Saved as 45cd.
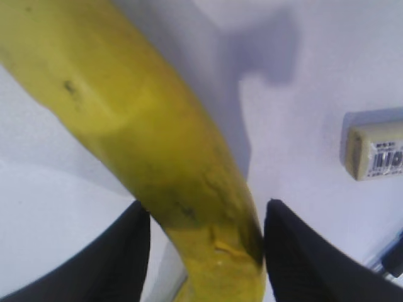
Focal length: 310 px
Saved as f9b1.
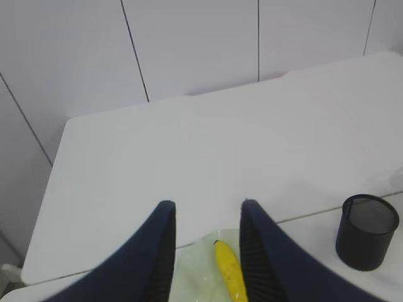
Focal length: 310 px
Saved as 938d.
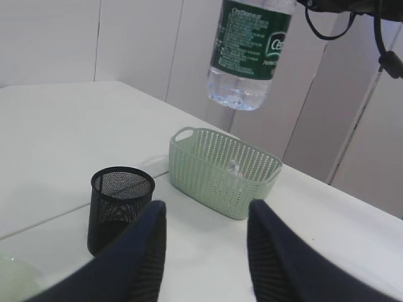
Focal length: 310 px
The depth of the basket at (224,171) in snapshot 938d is 52 centimeters.
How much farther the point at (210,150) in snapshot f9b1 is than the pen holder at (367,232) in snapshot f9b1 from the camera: 36 centimeters.
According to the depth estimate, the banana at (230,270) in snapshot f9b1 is 52 centimeters from the camera.
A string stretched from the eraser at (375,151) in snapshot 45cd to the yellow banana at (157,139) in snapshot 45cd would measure 9 centimeters.
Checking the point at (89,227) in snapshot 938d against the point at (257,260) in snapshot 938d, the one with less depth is the point at (257,260) in snapshot 938d.
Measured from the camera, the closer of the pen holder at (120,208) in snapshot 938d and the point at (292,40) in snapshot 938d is the pen holder at (120,208) in snapshot 938d.
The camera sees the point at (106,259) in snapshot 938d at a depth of 8 centimeters.
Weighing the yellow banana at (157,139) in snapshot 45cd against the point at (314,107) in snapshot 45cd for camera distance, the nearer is the yellow banana at (157,139) in snapshot 45cd.
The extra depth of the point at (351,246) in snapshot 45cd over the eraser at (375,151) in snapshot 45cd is 4 centimeters.
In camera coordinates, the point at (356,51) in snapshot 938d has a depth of 156 centimeters.
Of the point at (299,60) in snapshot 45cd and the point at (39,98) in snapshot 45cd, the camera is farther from the point at (299,60) in snapshot 45cd.
